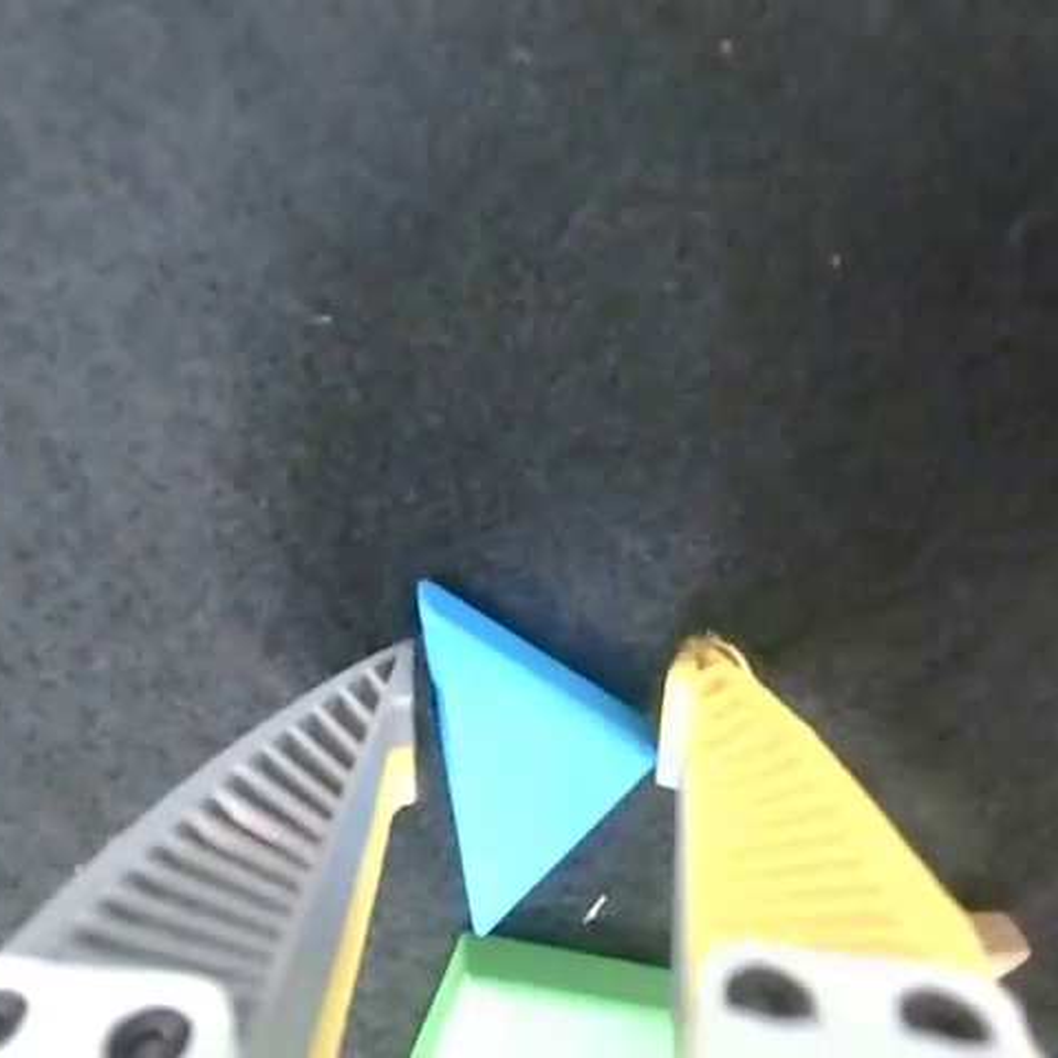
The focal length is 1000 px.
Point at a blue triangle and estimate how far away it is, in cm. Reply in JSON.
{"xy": [545, 750], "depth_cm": 11.1}
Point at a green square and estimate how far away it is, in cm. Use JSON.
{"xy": [510, 1001], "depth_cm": 12.3}
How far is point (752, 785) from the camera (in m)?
0.098
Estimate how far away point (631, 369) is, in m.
0.098
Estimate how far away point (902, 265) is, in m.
0.092
